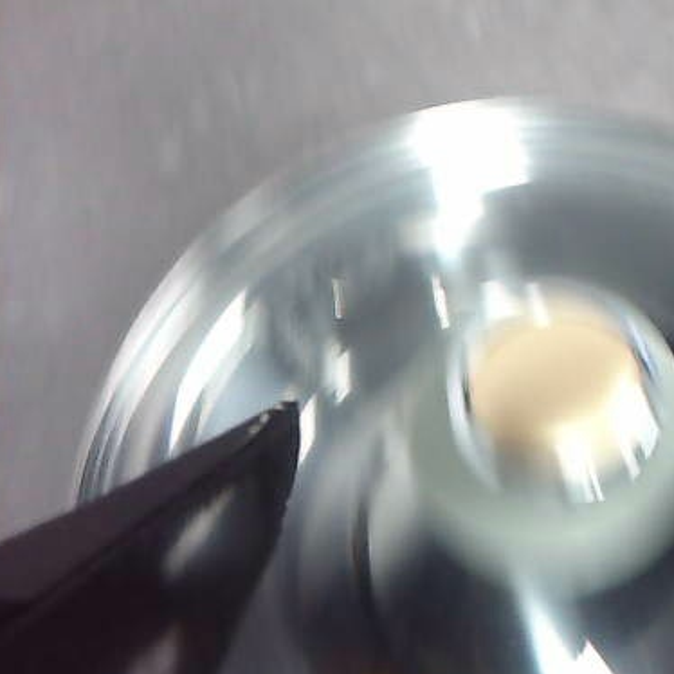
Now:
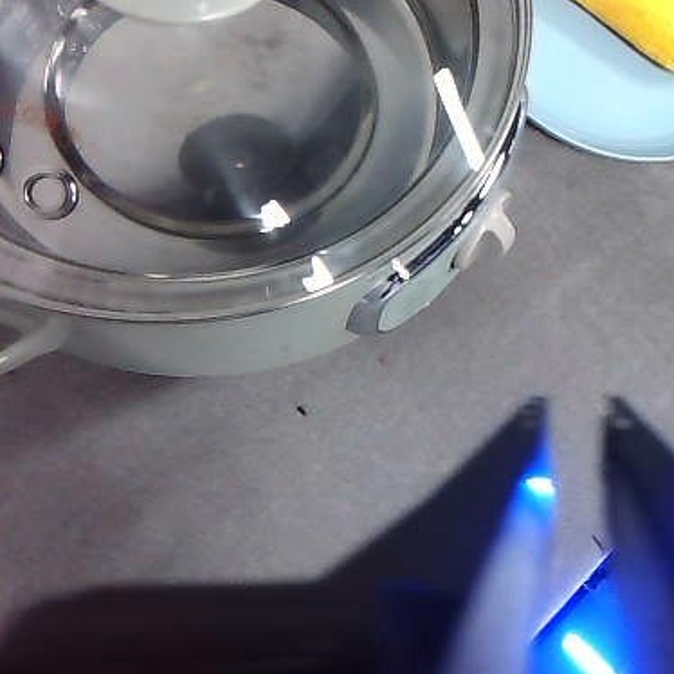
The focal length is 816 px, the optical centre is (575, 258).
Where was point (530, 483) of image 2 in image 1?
out of view
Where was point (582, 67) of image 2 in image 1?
out of view
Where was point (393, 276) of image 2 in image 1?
out of view
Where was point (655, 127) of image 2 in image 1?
out of view
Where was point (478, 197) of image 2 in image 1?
out of view
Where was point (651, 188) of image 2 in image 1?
out of view
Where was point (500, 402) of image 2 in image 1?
out of view
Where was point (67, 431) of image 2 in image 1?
out of view
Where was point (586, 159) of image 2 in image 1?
out of view
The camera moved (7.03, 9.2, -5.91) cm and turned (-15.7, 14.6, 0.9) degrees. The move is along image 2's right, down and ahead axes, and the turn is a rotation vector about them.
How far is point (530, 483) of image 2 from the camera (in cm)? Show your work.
Same point in image 1: out of view, so can't triangulate
Depth ≈ 17.1 cm
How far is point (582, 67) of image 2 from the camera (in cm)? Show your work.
Same point in image 1: out of view, so can't triangulate
Depth ≈ 46.5 cm
